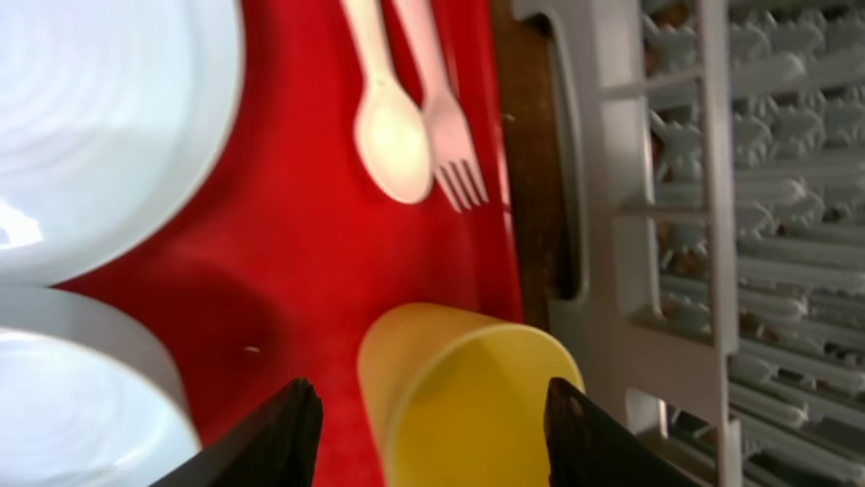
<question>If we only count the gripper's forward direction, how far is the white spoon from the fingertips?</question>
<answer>128 mm</answer>
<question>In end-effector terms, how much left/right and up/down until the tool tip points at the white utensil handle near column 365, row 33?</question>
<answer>29 mm left; 71 mm up</answer>
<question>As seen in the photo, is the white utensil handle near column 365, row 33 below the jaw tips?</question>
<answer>no</answer>
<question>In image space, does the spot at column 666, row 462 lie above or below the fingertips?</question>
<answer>below</answer>
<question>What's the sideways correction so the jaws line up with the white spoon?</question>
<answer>18 mm left</answer>
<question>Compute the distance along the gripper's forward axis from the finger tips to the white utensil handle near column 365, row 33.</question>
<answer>138 mm</answer>
